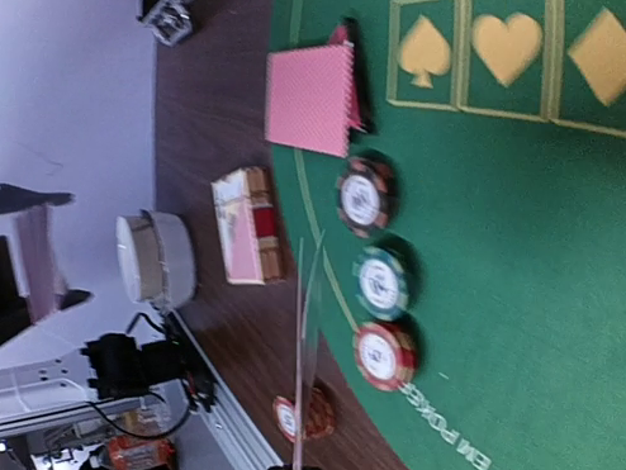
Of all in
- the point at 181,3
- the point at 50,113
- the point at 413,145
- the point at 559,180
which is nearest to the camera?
the point at 559,180

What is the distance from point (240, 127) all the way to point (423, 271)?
0.742 feet

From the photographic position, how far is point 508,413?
176mm

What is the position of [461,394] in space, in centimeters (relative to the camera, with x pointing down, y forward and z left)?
(8.0, 19.9, -7.6)

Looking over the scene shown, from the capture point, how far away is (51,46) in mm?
518

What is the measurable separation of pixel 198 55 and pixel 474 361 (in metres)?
0.40

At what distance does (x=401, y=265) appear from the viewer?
0.22m

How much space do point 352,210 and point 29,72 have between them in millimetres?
571

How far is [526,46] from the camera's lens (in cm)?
14.8

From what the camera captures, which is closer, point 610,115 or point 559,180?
point 610,115

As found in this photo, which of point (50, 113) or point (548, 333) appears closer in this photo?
point (548, 333)

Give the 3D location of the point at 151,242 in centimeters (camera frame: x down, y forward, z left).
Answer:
(0.8, 48.6, 19.1)

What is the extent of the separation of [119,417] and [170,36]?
733 millimetres

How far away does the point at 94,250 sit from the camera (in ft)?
2.20

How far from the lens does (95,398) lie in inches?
19.29

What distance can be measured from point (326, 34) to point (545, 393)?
9.07 inches

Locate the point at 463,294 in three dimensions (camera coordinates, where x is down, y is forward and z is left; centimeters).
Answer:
(2.8, 19.5, -7.1)

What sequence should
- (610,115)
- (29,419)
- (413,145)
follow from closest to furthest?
(610,115) → (413,145) → (29,419)

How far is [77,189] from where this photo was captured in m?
0.62

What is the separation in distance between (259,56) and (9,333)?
276 mm

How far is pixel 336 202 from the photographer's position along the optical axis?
26.7cm

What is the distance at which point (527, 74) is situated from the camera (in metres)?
0.15

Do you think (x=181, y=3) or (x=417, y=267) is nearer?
(x=417, y=267)
